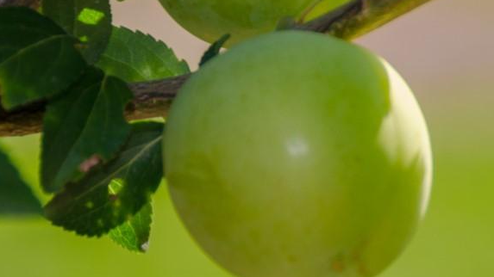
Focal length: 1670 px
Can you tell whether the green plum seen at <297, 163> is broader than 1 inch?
Yes
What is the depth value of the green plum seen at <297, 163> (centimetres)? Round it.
26 centimetres
